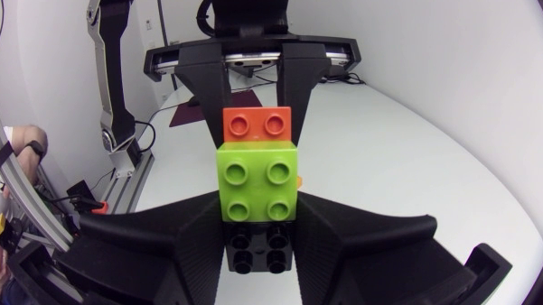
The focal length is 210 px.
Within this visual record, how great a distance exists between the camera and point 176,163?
48.7 centimetres

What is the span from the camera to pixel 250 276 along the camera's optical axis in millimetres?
248

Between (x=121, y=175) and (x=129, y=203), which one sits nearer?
(x=129, y=203)

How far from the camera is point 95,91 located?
1164mm

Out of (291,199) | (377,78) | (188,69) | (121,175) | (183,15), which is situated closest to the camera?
(291,199)

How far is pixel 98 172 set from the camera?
1.17 meters

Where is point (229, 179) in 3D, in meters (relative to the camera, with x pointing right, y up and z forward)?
(-0.016, -0.011, 0.080)

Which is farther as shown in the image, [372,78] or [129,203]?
[372,78]

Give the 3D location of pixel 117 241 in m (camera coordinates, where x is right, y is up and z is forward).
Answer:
(-0.037, -0.023, 0.036)

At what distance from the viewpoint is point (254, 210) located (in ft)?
0.28

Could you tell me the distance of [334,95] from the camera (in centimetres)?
79.2

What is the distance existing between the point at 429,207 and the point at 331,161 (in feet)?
0.80

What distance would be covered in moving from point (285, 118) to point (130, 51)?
2.58 metres

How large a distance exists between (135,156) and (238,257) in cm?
45.1

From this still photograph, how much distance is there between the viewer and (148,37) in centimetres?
204.2

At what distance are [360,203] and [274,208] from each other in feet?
1.01

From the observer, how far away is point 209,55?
11.4 cm

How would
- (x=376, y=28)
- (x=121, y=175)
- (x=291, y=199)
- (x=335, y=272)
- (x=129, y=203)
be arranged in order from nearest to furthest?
(x=335, y=272), (x=291, y=199), (x=129, y=203), (x=121, y=175), (x=376, y=28)

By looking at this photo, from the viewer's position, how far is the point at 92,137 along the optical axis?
1136mm

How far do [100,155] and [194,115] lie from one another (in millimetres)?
1178

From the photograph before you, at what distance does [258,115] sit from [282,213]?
4.7cm

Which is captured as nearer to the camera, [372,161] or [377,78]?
[372,161]

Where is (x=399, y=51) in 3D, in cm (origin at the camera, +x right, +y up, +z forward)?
(50.2, 37.6, 60.9)
